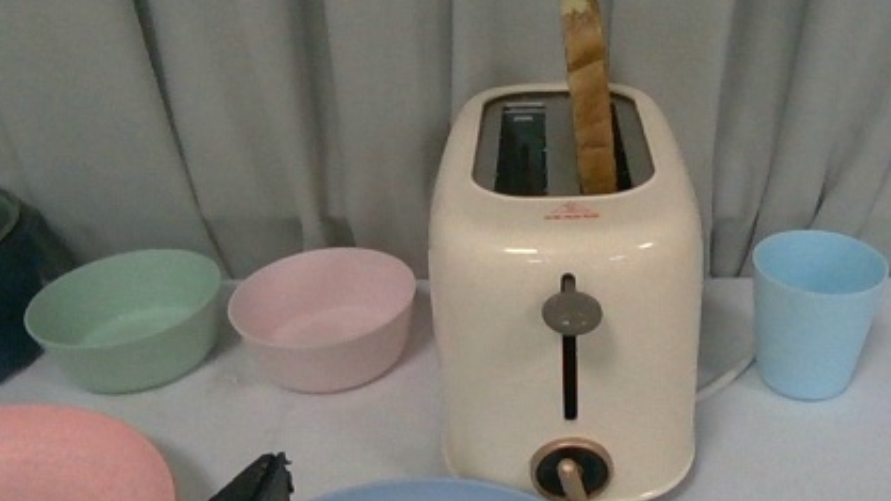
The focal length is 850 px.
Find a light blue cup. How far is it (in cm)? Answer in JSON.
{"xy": [811, 348], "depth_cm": 48.6}
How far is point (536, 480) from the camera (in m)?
0.409
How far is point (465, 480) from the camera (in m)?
0.420
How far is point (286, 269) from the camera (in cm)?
57.7
